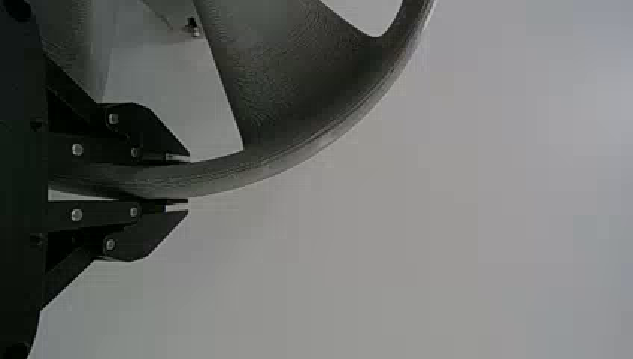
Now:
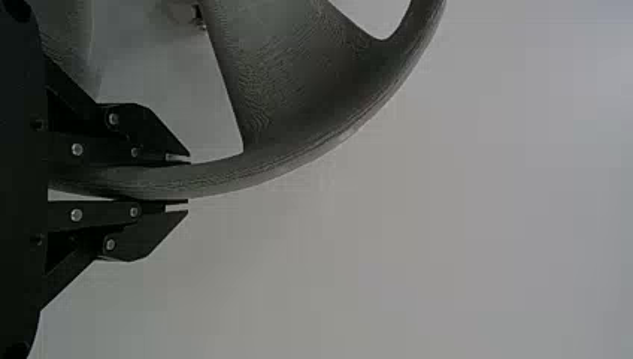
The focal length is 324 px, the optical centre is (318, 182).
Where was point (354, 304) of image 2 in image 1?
[307, 290]
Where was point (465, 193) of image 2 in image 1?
[418, 199]
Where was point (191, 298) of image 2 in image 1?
[159, 273]
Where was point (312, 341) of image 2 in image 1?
[266, 320]
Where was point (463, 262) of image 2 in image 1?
[410, 261]
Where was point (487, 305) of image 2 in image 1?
[428, 302]
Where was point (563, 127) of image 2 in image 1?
[513, 148]
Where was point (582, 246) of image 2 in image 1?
[520, 255]
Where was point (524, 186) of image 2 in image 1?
[473, 197]
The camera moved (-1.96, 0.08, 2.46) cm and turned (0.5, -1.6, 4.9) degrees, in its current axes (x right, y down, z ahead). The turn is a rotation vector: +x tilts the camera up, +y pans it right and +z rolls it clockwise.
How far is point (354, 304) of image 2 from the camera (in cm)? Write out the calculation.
In image 1: (307, 290)
Lens distortion: small
With the camera's turn undone = (307, 290) rotated by (-0.5, 1.6, -4.9) degrees = (325, 293)
Disparity in x = 325 - 354 = -29 px
Pixels from centre = 325 - 318 = 7 px
Depth = (focal length · move right - pixels from centre · move ahead) / disparity = (324 · (-1.96) - 7 · 2.46) / (-29) = (-635.04 - 17.22) / (-29) = -652.26 / (-29) = 22.5 cm
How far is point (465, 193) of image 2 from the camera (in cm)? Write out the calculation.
In image 1: (418, 199)
Lens distortion: small
With the camera's turn undone = (418, 199) rotated by (-0.5, 1.6, -4.9) degrees = (429, 193)
Disparity in x = 429 - 465 = -36 px
Pixels from centre = 429 - 318 = 111 px
Depth = (focal length · move right - pixels from centre · move ahead) / disparity = (324 · (-1.96) - 111 · 2.46) / (-36) = (-635.04 - 273.06) / (-36) = -908.1 / (-36) = 25.2 cm
